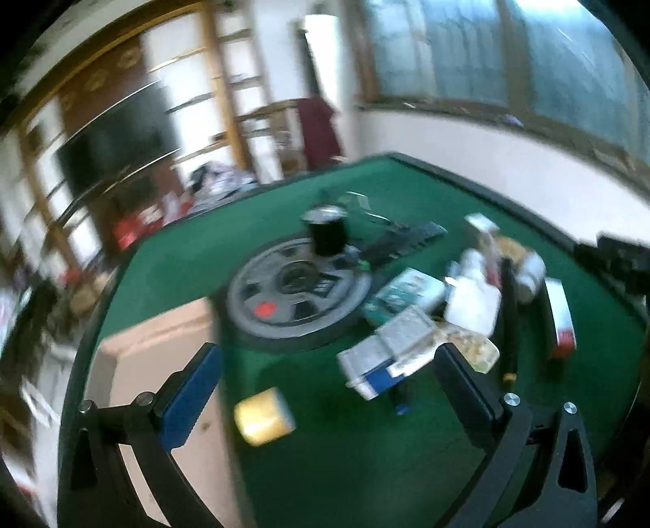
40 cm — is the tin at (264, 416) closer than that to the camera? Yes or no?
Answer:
Yes.
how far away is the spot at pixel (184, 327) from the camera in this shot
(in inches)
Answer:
10.7 in.
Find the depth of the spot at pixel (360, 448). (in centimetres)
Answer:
15.9 cm.
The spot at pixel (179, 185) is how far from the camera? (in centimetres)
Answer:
178.3 cm.
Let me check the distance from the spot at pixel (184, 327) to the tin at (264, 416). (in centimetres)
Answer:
17.7 cm.
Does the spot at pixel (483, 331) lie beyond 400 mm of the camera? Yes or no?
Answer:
No.
